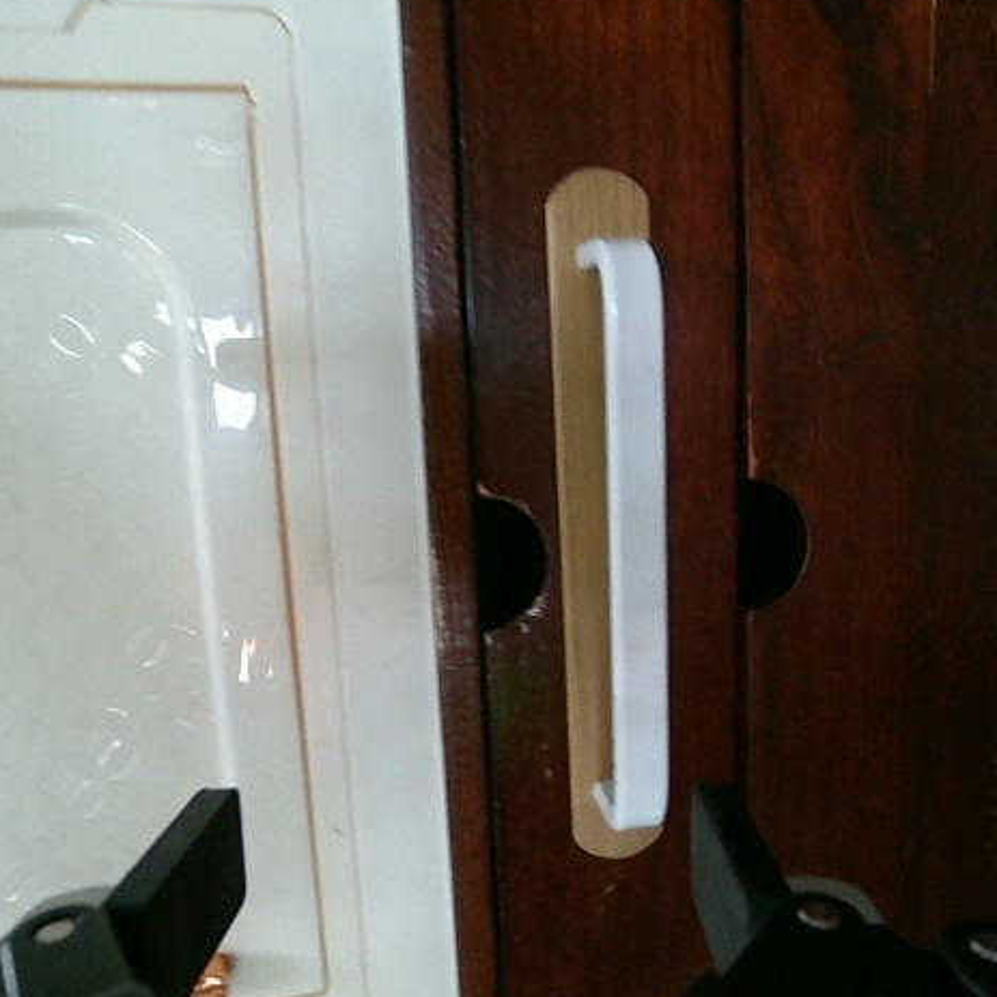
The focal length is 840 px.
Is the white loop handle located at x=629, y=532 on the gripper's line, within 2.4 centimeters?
No
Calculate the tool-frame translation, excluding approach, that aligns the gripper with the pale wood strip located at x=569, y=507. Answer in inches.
1.1 to the right and 1.4 up
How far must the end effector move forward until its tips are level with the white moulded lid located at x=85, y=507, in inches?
2.8
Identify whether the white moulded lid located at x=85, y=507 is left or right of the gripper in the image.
left
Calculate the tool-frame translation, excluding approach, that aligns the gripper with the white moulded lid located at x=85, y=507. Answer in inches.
4.2 to the left and 1.5 up
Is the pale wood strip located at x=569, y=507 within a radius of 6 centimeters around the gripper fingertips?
No
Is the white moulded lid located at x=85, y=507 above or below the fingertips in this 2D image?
Above
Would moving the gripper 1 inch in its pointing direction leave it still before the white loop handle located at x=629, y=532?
Yes
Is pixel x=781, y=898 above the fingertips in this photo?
No
